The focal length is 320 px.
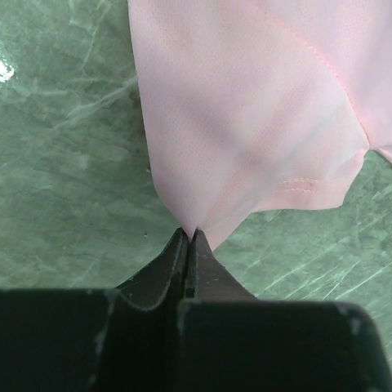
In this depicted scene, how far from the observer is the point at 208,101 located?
0.16 m

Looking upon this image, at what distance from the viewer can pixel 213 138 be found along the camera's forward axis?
0.567 feet

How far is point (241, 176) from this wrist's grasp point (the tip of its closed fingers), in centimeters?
5.5

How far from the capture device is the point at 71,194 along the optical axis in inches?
6.66

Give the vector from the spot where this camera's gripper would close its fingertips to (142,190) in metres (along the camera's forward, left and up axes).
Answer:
(0.033, 0.028, 0.022)

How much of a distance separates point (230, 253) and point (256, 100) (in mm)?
111

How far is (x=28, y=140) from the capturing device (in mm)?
149

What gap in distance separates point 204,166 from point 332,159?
0.09 metres

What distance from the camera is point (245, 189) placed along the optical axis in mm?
191

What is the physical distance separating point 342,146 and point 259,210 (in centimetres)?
6.8

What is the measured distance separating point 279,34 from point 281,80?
0.02 metres

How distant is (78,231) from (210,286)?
0.12 metres

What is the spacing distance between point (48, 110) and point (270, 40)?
114 mm

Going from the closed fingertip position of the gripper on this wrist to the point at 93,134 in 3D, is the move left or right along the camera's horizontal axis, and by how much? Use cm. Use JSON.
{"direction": "left", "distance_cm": 4.8}

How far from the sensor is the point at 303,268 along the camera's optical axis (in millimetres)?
271

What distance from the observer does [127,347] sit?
45mm

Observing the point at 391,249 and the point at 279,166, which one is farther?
the point at 391,249

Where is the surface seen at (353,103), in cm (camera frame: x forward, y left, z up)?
(19.8, -10.0, 5.8)

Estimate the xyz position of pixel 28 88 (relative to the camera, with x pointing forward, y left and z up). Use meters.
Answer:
(0.139, 0.072, 0.046)

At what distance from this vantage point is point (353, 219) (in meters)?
0.26

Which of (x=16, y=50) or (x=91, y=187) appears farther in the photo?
(x=91, y=187)

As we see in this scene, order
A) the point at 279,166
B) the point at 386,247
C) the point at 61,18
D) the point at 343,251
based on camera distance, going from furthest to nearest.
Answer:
the point at 386,247
the point at 343,251
the point at 279,166
the point at 61,18

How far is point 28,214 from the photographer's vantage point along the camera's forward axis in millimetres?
167

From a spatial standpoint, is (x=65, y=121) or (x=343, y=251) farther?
(x=343, y=251)

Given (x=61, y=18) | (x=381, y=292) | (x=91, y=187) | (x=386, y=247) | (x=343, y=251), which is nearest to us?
(x=61, y=18)

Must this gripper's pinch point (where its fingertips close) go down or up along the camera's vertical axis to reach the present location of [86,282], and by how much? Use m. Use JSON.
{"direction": "down", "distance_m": 0.035}

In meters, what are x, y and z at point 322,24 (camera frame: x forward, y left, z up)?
(0.168, -0.067, 0.091)
